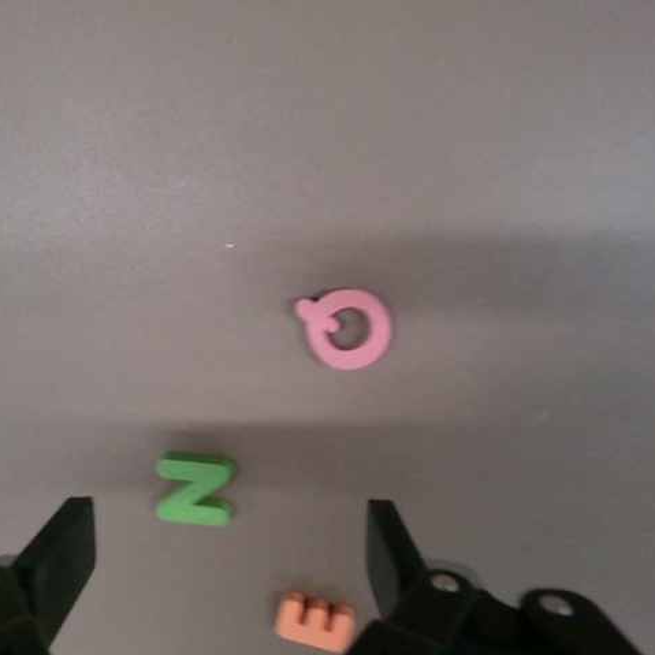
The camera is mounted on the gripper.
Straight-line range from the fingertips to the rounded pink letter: 9 centimeters.
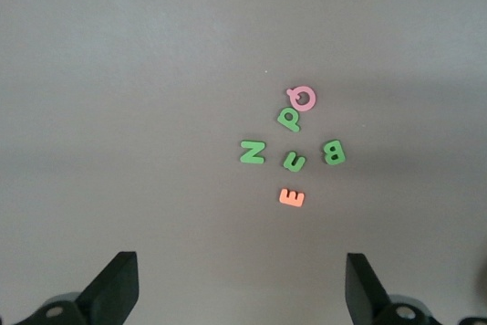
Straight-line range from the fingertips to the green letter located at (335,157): 33 centimeters.
